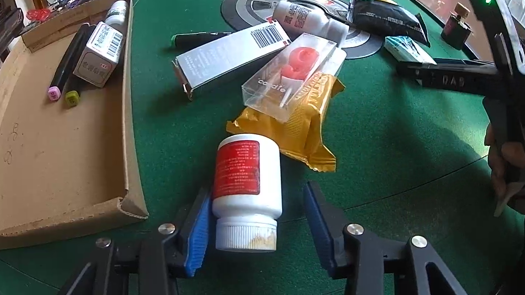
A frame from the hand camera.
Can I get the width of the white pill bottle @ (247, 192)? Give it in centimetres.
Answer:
My estimate is 3.3 cm.
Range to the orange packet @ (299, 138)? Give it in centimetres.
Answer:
Close to 12.5 cm.
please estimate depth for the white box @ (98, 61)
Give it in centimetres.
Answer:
It's about 14.0 cm away.
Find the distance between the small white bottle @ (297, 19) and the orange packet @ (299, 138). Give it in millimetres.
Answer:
Somewhere around 141 mm.
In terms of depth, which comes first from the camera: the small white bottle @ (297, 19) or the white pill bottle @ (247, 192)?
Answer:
The white pill bottle is nearer.
